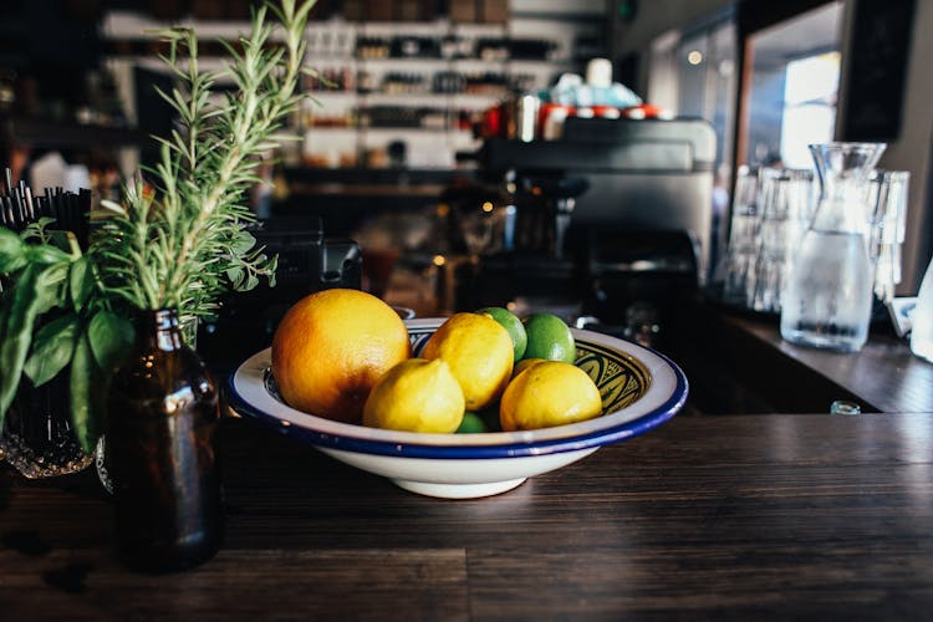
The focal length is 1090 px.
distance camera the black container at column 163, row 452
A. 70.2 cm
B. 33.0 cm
A. 70.2 cm
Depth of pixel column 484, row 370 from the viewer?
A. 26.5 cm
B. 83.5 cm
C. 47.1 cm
B. 83.5 cm
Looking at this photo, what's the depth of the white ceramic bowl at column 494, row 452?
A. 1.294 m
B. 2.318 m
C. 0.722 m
C. 0.722 m
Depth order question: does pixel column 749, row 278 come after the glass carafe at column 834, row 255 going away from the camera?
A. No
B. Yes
B. Yes
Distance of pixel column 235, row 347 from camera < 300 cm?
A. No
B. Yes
B. Yes
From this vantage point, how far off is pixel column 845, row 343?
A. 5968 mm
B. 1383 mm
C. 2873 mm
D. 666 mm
B. 1383 mm
